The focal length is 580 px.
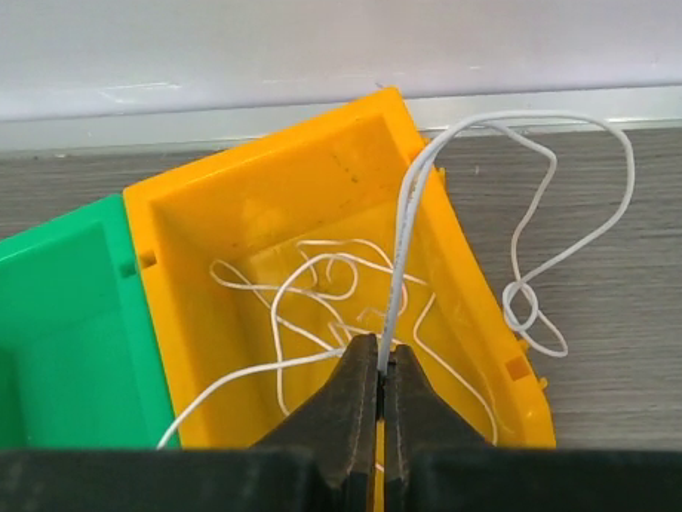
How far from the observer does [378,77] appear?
1.090 feet

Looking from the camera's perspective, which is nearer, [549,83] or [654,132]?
[654,132]

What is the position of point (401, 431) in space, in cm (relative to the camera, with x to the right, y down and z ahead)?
(0.9, 2.6, 8.6)

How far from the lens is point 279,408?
0.272m

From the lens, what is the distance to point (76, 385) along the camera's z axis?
297 mm

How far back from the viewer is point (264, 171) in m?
0.248

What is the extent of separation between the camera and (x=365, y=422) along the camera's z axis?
9.1 cm

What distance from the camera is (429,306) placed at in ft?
0.903

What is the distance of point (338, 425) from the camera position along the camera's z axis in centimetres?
9.0

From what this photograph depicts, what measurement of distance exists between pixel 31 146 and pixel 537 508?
408 mm

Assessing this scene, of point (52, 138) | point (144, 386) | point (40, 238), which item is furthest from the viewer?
point (52, 138)

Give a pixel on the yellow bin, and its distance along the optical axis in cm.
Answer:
(258, 153), 24.2 cm

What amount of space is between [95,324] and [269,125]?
0.145m

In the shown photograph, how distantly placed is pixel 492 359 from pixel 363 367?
0.287 ft

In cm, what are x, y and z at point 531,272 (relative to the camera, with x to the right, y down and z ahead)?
(9.2, 0.8, 27.3)

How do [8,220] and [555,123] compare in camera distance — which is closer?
[555,123]

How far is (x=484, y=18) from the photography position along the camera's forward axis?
0.283 meters

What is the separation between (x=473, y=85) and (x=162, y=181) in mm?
184
